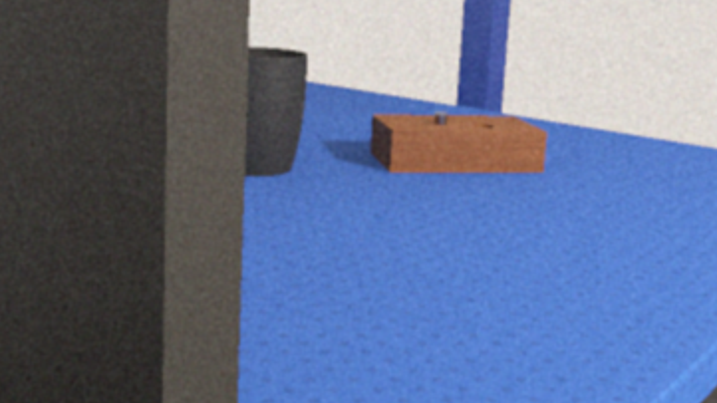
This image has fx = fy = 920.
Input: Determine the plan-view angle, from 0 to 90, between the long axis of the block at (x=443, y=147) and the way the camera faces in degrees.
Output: ~77°
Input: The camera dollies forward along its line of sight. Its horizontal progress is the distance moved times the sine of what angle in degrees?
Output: ~75°
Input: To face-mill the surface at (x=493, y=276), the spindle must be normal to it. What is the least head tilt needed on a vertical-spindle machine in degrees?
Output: ~0°
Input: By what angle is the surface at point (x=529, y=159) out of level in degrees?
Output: ~90°
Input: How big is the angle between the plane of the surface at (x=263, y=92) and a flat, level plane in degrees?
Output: ~88°
